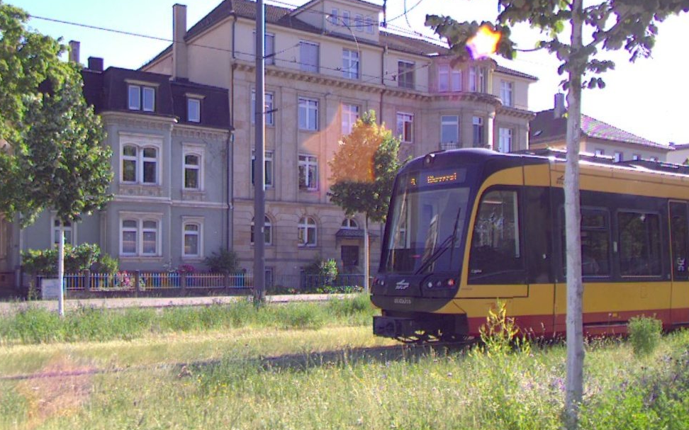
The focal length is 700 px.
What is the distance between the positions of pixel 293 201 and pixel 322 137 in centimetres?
484

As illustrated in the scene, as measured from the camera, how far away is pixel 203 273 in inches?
1473

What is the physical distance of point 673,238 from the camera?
51.2 feet

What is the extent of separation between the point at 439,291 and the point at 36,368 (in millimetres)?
6172

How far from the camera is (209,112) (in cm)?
4161

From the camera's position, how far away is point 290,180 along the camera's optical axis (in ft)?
148

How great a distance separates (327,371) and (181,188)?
33.3 meters

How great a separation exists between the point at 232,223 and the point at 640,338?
3251cm

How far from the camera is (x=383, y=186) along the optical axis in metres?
13.0

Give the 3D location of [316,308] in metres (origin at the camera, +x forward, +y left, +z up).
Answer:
(16.85, 0.71, -2.17)

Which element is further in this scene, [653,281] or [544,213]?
[544,213]

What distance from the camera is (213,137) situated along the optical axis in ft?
137

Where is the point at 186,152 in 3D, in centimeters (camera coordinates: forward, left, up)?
(4551, 1047, 398)

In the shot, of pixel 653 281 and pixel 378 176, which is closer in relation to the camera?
pixel 378 176

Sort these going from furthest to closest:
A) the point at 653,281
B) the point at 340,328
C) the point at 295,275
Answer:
the point at 295,275, the point at 653,281, the point at 340,328

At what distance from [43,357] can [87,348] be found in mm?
800

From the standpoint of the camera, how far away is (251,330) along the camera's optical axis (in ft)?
44.7

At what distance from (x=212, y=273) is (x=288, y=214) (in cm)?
892

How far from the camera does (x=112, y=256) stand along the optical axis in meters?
34.4

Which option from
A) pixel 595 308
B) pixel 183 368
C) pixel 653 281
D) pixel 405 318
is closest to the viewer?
pixel 183 368

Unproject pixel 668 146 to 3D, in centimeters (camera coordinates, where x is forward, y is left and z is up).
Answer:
(8095, -3379, 683)

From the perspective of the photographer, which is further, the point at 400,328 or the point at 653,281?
the point at 653,281

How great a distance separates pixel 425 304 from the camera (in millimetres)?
11133
